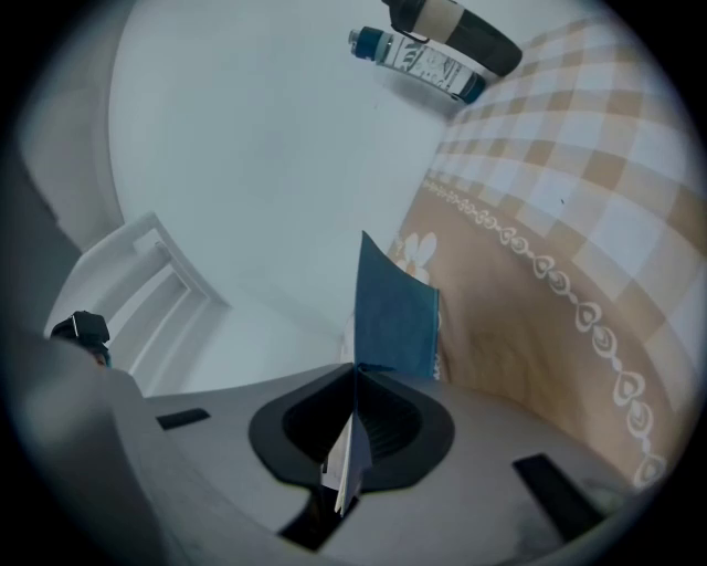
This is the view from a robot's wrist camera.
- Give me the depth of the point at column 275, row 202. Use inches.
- 18.1 in
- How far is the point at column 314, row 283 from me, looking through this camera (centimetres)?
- 65.8 cm
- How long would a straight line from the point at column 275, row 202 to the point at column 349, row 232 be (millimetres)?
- 249 mm
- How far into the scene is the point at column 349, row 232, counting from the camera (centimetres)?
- 50.2 cm
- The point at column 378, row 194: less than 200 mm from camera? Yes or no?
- no
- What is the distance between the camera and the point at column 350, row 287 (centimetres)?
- 64.8 cm
